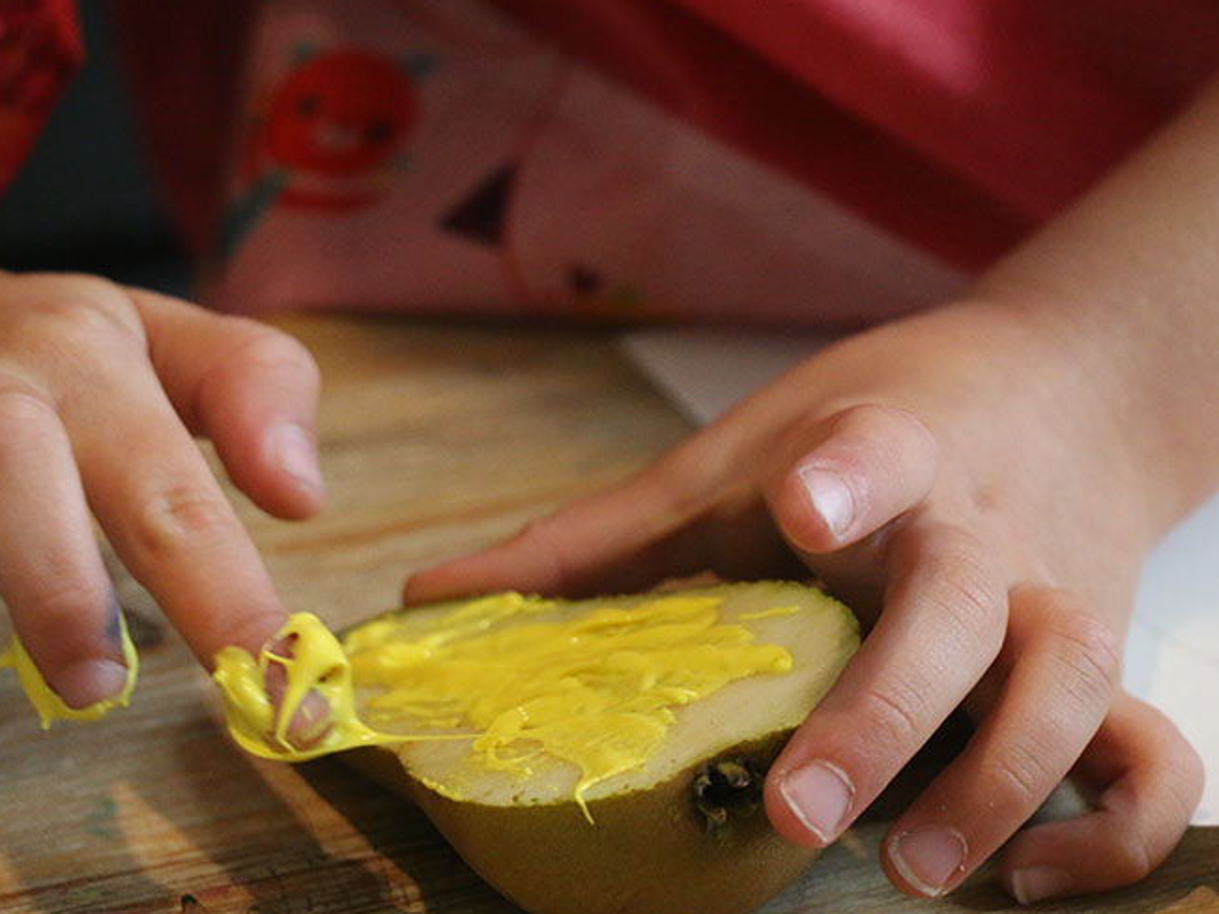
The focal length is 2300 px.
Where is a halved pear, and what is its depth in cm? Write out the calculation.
Position in the image: (632, 814)
Endpoints: (356, 765), (771, 761)
Size in the image = √((771 − 356)² + (765 − 761)²) = 415 px
True size ≈ 6.2 cm
Distance = focal length × true size ÷ size in the image = 2300 × 6.2 ÷ 415 = 34.4 cm
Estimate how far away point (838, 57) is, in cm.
49.4
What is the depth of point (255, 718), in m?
0.34
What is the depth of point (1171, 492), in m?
0.44
